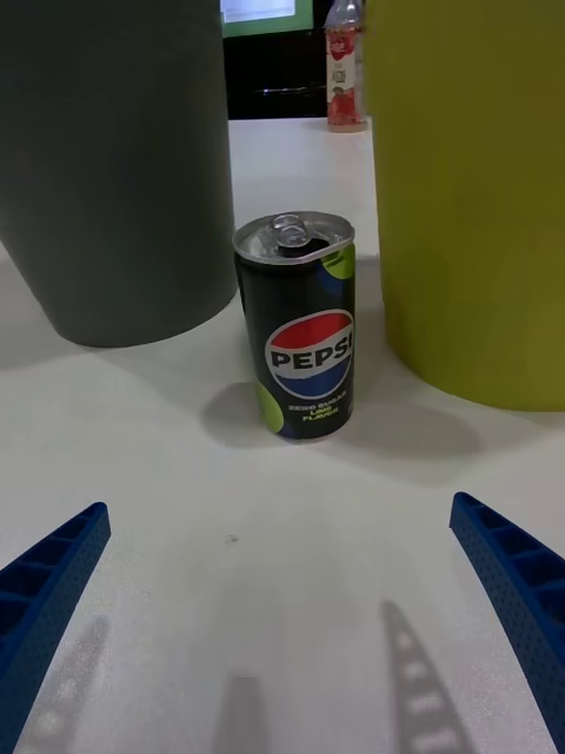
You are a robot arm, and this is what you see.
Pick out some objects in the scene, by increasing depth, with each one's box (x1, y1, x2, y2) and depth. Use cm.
1. yellow-green bucket: [366, 0, 565, 410]; 16.5 cm
2. black pepsi can: [234, 212, 355, 441]; 18.2 cm
3. dark gray bucket: [0, 0, 235, 346]; 27.1 cm
4. green monitor: [221, 0, 313, 38]; 298.8 cm

